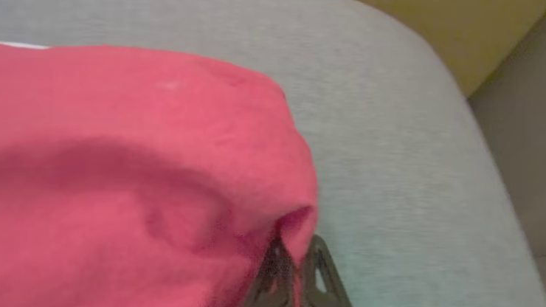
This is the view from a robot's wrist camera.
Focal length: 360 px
Operator: is point (371, 259) nearer to camera compared to point (539, 163)
(yes/no)
Robot: yes
Operator: is point (387, 158) nearer to camera compared to point (359, 63)
(yes/no)
Robot: yes
Operator: is point (433, 192) nearer to camera compared to point (231, 7)
(yes/no)
Robot: yes
Operator: How far away does point (447, 28) sit from the point where this was shot (centimeters)? Roughly is fine.
Robot: 41
Operator: need distance point (433, 192) to point (539, 163)
(Unit: centimeters) Roughly is fine.
Robot: 33
Operator: Next, the distance between point (447, 28) and point (231, 7). (Unit: centimeters) Roughly is fine.
Robot: 26
